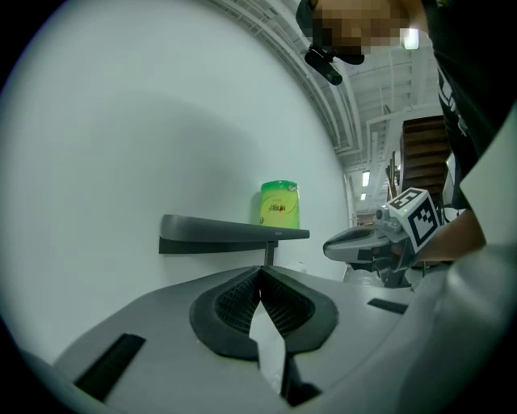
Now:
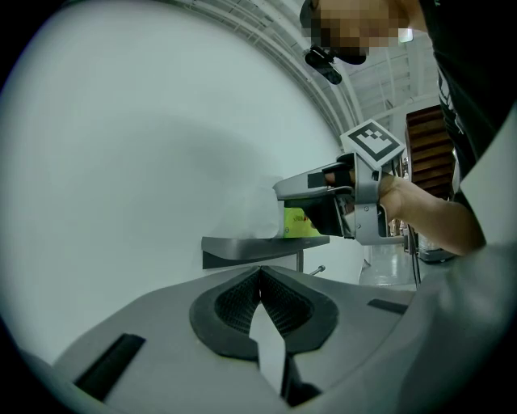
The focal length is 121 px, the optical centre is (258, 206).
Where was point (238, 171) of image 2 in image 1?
[212, 152]
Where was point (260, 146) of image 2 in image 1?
[242, 130]
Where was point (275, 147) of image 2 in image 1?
[260, 134]
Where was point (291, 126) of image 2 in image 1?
[281, 117]
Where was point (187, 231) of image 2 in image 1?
[145, 209]
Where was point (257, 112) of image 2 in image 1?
[244, 98]
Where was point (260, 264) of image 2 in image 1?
[228, 254]
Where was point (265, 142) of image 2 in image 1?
[248, 127]
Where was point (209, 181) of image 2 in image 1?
[177, 159]
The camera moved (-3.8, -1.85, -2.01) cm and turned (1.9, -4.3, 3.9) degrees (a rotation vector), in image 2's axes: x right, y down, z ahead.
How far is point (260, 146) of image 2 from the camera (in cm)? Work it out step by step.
Match in image 1: (242, 130)
Lens distortion: too large to triangulate
Estimated depth ≈ 30.4 cm
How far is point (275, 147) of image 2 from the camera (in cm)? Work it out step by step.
Match in image 1: (260, 134)
Lens distortion: too large to triangulate
Estimated depth ≈ 35.4 cm
